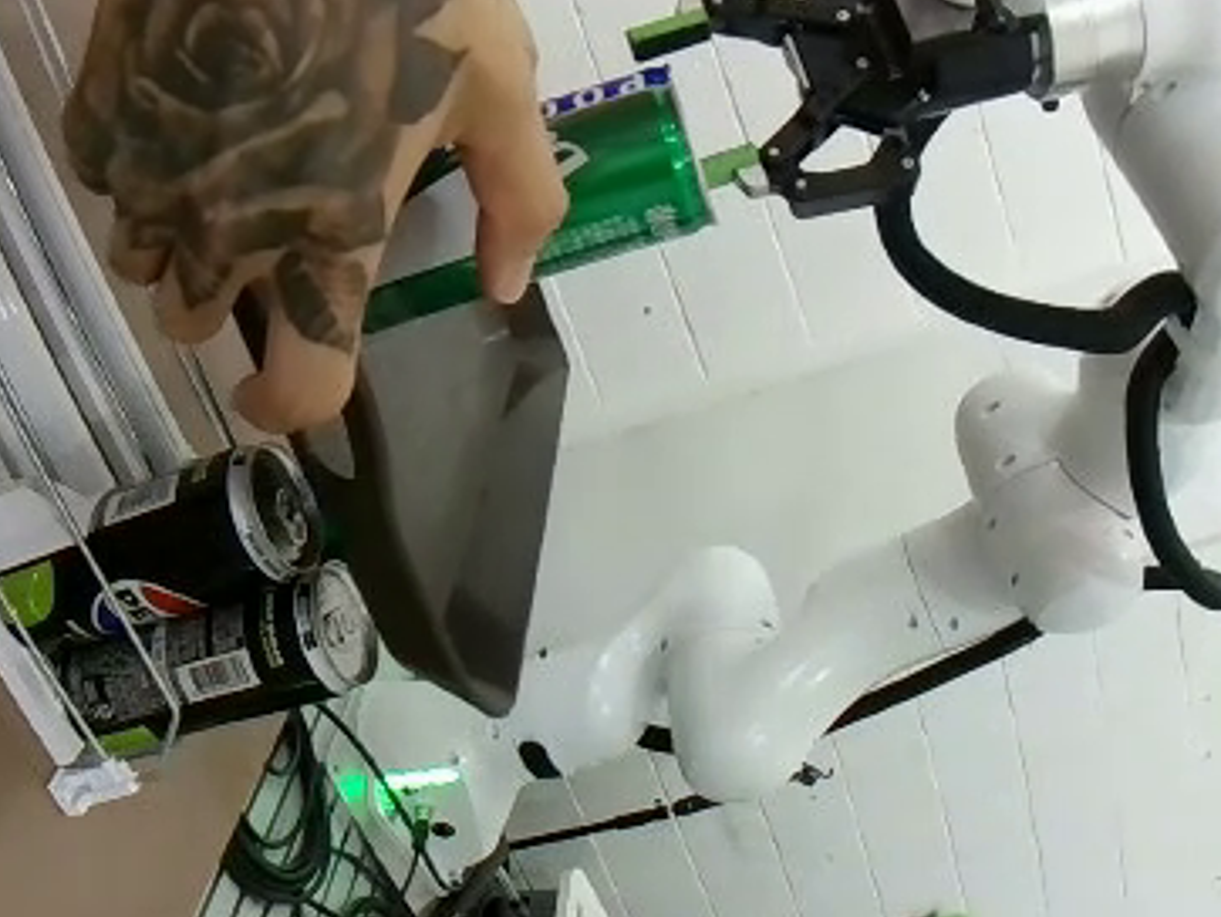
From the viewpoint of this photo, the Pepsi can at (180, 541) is 44.0 cm away.
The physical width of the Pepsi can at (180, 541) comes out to 5.3 cm.
